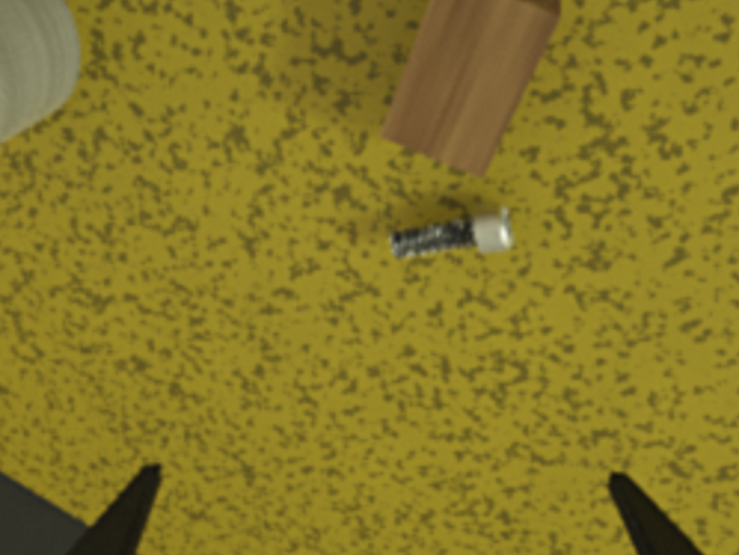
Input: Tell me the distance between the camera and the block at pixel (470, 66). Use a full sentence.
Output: The camera is separated from the block at pixel (470, 66) by 183mm.
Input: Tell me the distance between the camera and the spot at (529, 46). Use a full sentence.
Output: The camera is separated from the spot at (529, 46) by 177mm.
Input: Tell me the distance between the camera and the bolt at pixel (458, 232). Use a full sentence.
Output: The camera is separated from the bolt at pixel (458, 232) by 228mm.
